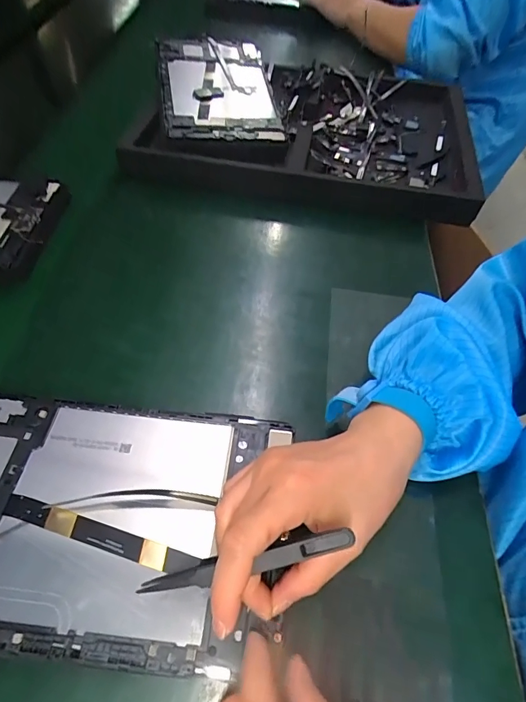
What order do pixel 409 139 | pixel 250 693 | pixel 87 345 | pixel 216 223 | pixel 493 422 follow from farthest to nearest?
1. pixel 409 139
2. pixel 216 223
3. pixel 87 345
4. pixel 493 422
5. pixel 250 693

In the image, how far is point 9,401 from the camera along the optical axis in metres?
0.308

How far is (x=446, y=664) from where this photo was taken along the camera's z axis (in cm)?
25.0

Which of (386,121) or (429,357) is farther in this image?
(386,121)

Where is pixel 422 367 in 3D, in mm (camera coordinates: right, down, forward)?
(109, 11, 279)

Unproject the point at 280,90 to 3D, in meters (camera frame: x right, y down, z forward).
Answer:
(0.026, -0.399, 0.628)

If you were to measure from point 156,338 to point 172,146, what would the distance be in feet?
0.849

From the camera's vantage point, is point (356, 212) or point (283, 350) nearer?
point (283, 350)

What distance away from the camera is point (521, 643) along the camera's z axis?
0.248m

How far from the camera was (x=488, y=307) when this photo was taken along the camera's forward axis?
0.314m

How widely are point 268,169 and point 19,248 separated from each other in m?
0.282

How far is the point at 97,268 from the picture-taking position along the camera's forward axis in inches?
16.63

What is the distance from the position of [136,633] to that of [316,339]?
10.20 inches

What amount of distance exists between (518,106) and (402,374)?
2.489 ft

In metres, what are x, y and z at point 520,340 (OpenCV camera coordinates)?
(0.199, -0.008, 0.316)

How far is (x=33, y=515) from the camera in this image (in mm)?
264

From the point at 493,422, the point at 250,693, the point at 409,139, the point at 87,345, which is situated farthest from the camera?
the point at 409,139

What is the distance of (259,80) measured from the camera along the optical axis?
59.6cm

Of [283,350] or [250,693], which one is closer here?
[250,693]

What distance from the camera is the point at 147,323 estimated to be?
15.13 inches

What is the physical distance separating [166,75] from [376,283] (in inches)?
16.59

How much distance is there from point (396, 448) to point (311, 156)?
0.398 meters

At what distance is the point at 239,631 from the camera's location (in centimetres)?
23.0
